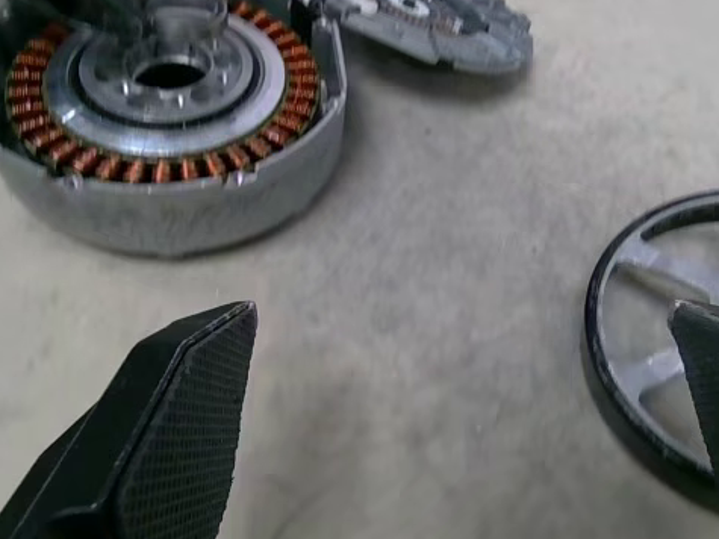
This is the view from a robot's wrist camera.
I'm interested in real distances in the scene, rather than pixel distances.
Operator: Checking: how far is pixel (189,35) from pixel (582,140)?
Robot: around 121 millimeters
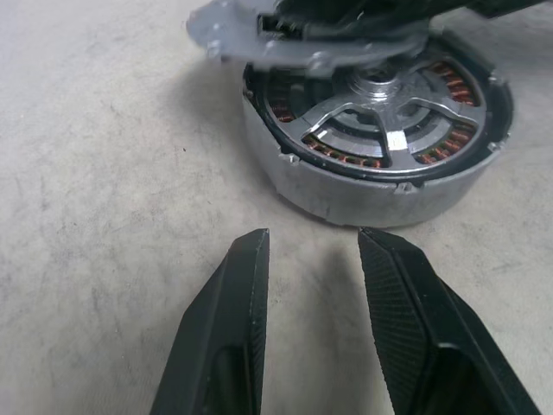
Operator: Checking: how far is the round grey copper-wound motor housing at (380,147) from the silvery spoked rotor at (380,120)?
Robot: around 9 millimeters
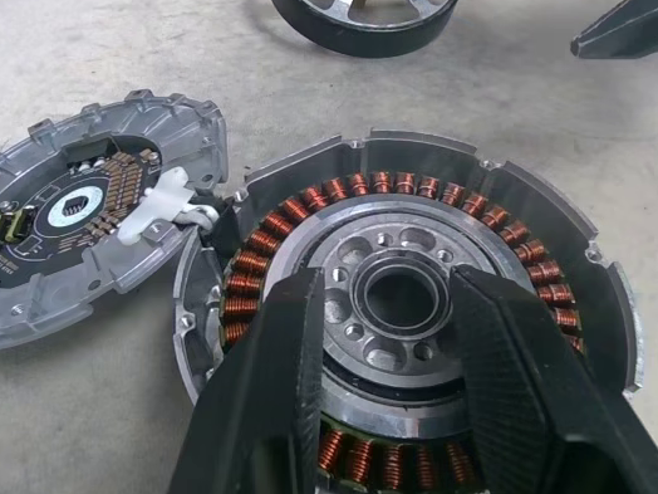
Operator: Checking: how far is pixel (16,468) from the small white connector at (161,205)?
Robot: around 60 millimeters
